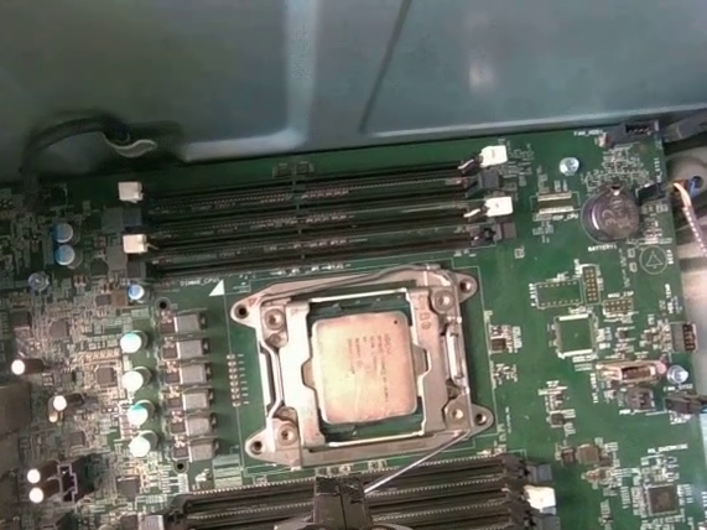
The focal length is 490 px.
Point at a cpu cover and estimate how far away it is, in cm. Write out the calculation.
Location: (280, 372)
Opposite edges: (261, 378), (464, 354)
Span in the image = √((464 - 261)² + (378 - 354)²) = 204 px
Real span ≈ 8.3 cm
Depth = focal length · real span / span in the image = 490 · 8.3 / 204 = 19.9 cm
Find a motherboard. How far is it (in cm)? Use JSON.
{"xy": [607, 372], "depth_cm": 20.3}
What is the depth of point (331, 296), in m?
0.20
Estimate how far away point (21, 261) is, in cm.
20.0
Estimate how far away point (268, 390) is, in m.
0.20
